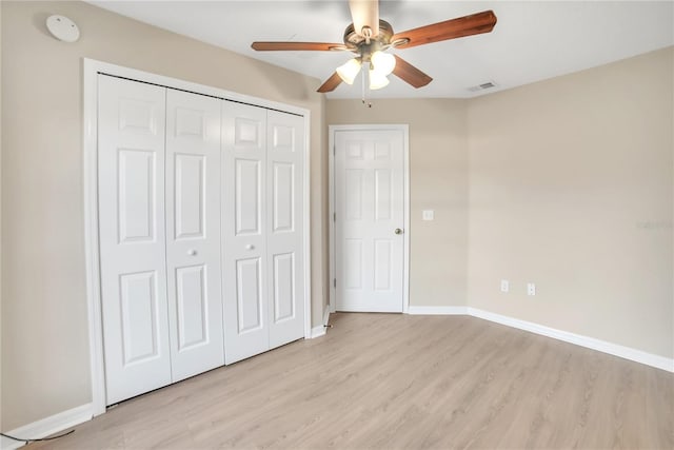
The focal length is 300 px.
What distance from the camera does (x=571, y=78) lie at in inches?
104

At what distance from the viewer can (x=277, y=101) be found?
250 centimetres

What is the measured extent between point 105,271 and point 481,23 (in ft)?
7.83

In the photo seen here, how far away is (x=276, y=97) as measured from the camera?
250 centimetres

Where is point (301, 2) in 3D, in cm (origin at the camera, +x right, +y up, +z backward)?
(-20, 129, -172)

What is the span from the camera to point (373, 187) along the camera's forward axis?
3418 millimetres

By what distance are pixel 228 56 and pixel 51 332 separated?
210cm

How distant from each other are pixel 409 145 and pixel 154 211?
2.59m

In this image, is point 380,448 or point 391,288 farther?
point 391,288

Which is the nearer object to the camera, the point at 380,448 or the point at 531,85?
the point at 380,448

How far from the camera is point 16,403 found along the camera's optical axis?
1.55 m

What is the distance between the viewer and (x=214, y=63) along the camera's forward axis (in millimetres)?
2184

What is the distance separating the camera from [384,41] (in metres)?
1.58

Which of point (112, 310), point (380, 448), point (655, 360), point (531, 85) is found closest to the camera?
point (380, 448)

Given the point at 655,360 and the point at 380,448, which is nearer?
the point at 380,448

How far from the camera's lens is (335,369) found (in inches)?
89.1

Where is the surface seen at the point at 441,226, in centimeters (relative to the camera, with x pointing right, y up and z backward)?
(120, -1, -339)

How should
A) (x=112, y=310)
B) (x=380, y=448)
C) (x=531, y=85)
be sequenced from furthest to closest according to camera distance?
1. (x=531, y=85)
2. (x=112, y=310)
3. (x=380, y=448)

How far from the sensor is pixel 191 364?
213cm

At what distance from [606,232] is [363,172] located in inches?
89.0

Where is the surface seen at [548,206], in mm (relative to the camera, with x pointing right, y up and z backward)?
(1996, 179, -2809)

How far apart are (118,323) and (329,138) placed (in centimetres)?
255

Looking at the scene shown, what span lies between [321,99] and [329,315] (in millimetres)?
2276
